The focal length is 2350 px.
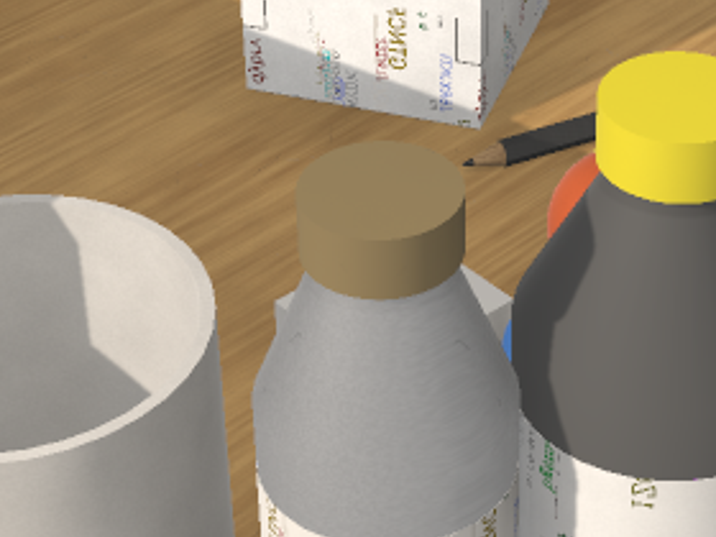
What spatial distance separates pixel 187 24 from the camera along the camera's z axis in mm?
753

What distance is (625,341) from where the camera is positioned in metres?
0.43

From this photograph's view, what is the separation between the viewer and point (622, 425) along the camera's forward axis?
43.0 centimetres

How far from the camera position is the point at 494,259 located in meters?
0.65

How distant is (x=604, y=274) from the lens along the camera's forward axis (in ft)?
1.40
